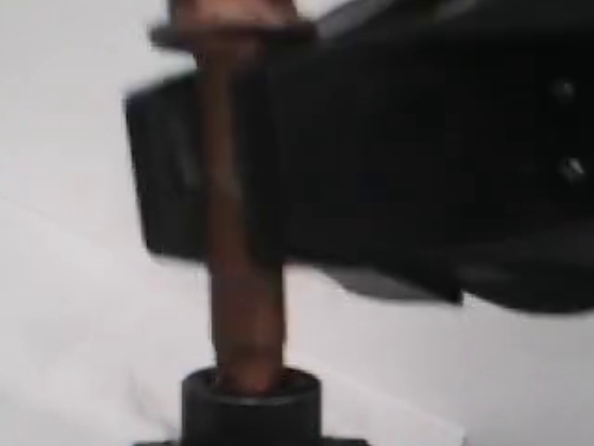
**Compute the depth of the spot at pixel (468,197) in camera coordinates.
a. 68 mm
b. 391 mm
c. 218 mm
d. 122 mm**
d

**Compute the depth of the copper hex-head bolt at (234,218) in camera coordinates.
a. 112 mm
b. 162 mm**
a

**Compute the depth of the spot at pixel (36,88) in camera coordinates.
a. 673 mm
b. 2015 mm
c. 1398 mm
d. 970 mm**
a

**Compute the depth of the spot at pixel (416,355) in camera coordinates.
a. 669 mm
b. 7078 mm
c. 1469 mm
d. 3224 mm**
a

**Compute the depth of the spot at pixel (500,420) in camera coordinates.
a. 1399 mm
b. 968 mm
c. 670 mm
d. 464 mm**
c

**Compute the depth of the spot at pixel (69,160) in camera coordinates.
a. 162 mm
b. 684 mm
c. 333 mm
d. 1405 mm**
b

